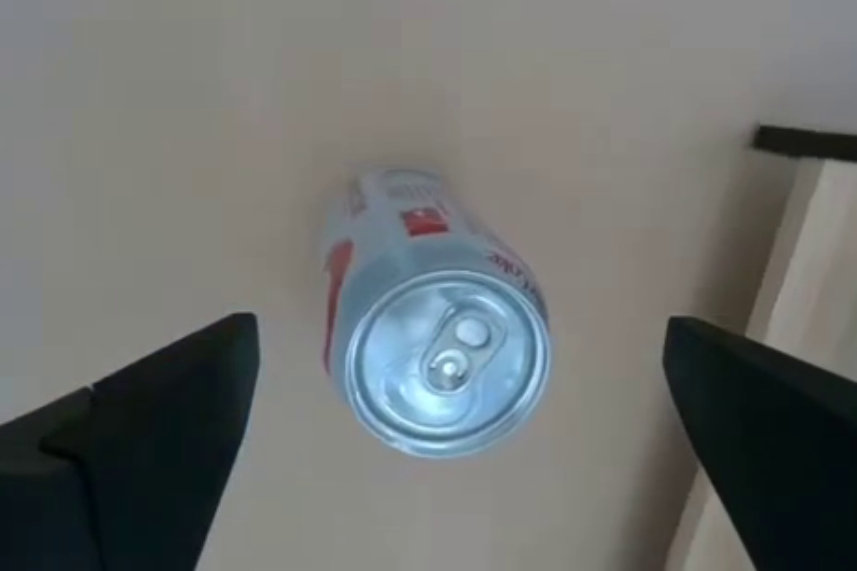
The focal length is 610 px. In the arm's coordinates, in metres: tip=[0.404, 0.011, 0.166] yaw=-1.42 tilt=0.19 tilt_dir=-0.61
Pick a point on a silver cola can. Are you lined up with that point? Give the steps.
Silver cola can: pixel (435, 353)
Where the gripper would land: (428, 273)
Error right in the picture ~ 0.002 m
Error up in the picture ~ -0.022 m
Picture right, in the arm's axes = (cos(yaw), sin(yaw)) = (cos(-1.42), sin(-1.42)) = (0.150, -0.989)
Picture up, in the arm's axes = (-sin(yaw), cos(yaw)) = (0.989, 0.150)
Move = error right * picture right + error up * picture up = 0.002 * (0.150, -0.989) + (-0.022) * (0.989, 0.150) = (-0.021, -0.005) m
Target = tip + move = (0.404, 0.011) + (-0.021, -0.005) = (0.383, 0.006) m
Length of the move = sqrt((-0.021)**2 + (-0.005)**2) = 0.022 m
Lined up (within 0.02 m)? 0.022 >= 0.02, so no
